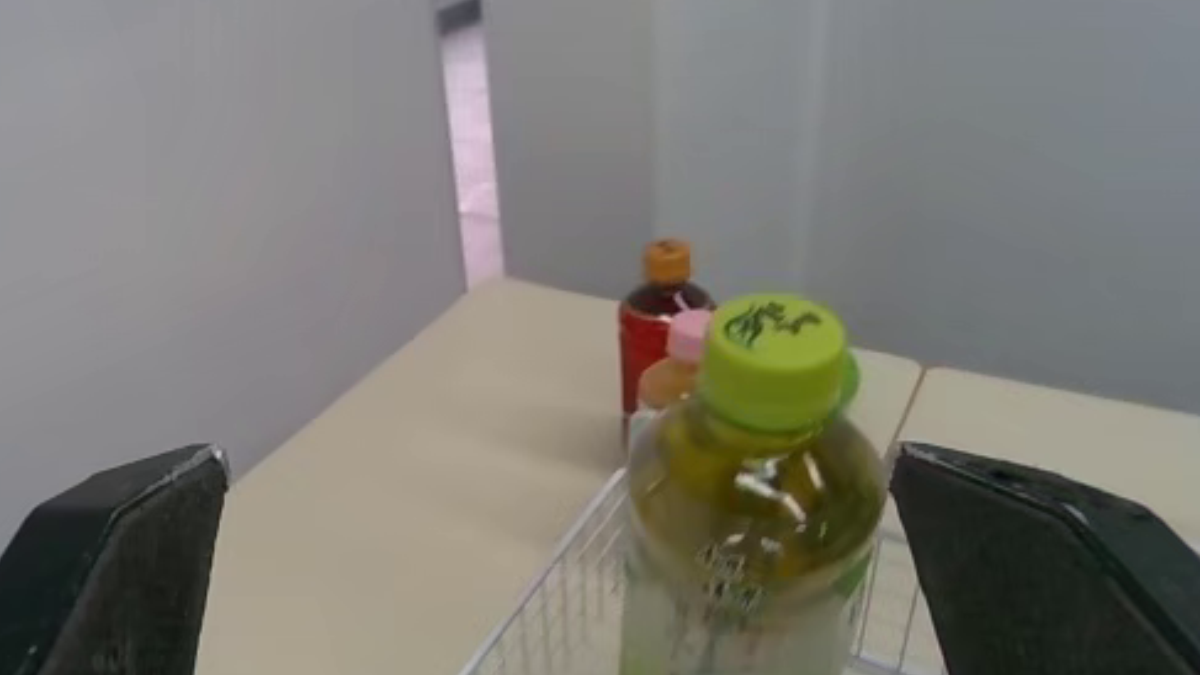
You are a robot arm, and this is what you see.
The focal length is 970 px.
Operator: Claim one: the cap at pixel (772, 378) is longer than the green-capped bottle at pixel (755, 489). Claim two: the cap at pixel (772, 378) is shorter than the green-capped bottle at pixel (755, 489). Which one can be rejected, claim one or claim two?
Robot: claim one
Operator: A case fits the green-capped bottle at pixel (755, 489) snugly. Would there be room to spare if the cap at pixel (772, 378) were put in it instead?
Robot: yes
